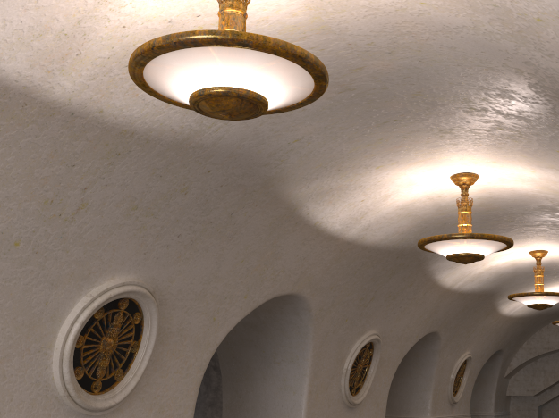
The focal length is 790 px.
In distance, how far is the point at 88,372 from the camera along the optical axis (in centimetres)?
731

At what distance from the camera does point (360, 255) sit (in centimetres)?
1006

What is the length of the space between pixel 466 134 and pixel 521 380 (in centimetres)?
1698

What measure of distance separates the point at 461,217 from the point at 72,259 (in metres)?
4.06

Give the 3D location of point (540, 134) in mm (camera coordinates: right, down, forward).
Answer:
(2160, -620, 6481)

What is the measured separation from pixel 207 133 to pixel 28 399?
252 centimetres

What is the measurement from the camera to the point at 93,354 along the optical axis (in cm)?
688

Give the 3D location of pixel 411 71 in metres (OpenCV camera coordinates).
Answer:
(0.96, -1.00, 5.76)

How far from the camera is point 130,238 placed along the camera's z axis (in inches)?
264

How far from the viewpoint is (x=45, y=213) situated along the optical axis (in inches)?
231

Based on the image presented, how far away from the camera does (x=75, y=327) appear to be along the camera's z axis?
651 centimetres

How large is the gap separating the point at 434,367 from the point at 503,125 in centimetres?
1007

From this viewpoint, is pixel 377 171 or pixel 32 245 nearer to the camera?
pixel 32 245

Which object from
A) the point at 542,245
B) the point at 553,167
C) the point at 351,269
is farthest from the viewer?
the point at 542,245

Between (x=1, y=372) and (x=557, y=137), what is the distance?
4714mm

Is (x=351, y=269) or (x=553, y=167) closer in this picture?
(x=553, y=167)

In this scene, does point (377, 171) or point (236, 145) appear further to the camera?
point (377, 171)

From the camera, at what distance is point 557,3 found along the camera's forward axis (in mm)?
3832

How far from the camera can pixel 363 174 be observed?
8.00 metres

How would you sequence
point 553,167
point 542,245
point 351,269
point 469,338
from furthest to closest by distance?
point 469,338 → point 542,245 → point 351,269 → point 553,167

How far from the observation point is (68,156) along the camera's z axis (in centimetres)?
567

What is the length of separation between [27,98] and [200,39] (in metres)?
1.88

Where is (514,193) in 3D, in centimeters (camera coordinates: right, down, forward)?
(271, -18, 901)
